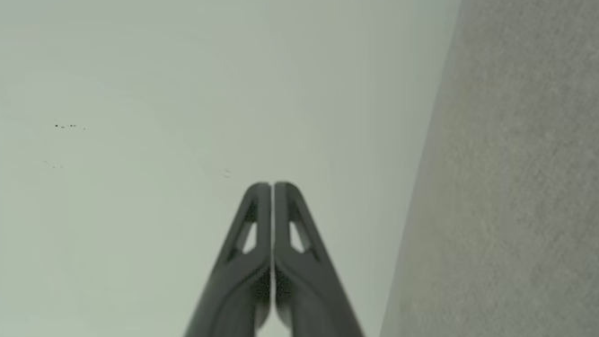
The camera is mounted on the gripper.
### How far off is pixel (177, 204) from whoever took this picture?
0.667 m

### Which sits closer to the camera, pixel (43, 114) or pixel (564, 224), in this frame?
pixel (564, 224)

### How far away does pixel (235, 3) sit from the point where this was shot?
0.566 m

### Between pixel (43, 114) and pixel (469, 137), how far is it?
0.570 m

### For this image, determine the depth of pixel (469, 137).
0.320 m

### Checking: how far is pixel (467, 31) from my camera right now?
0.331 m

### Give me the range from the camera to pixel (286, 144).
0.681 m

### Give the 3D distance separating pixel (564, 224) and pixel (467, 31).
0.173 m

